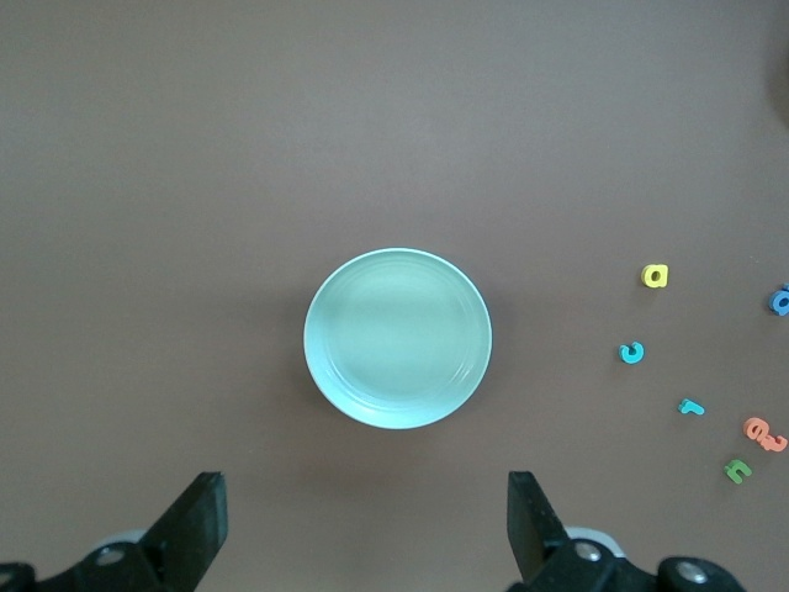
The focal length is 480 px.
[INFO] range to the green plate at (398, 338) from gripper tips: 36.2 cm.
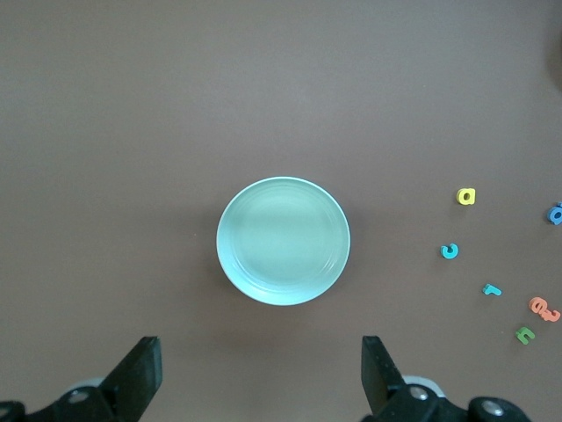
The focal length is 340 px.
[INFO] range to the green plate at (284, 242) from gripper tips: 36.2 cm.
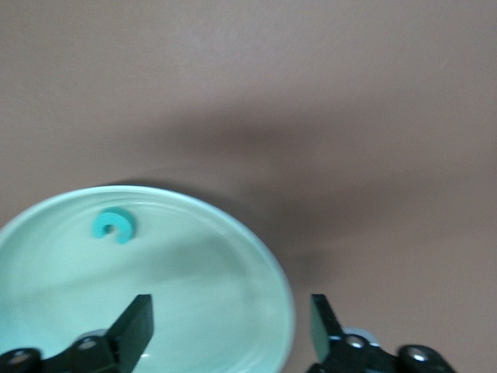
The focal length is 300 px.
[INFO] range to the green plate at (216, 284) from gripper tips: 4.8 cm.
